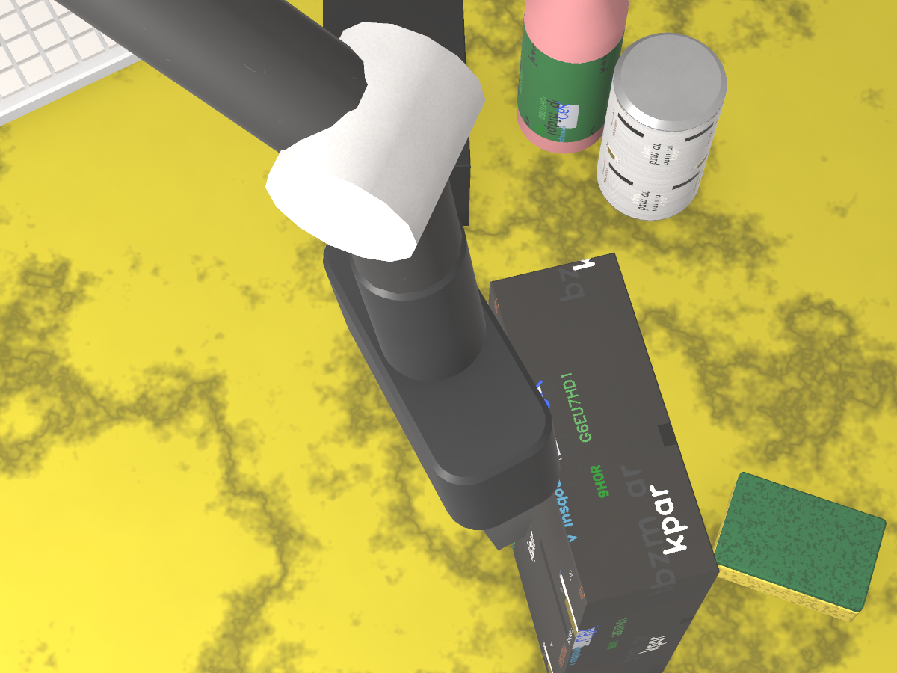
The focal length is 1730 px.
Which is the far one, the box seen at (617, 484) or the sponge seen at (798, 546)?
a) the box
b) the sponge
b)
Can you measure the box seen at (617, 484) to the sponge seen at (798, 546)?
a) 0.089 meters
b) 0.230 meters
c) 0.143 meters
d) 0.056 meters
b)
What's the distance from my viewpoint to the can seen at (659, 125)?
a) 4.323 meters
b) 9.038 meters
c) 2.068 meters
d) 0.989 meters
d)
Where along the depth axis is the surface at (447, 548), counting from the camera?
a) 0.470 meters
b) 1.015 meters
b)
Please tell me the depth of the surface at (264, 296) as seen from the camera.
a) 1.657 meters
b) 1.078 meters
b)
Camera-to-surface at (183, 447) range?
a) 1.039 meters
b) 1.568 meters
a)
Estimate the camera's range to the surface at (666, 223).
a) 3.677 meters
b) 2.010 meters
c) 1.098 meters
c)
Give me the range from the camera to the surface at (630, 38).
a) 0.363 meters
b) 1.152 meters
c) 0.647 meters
b)
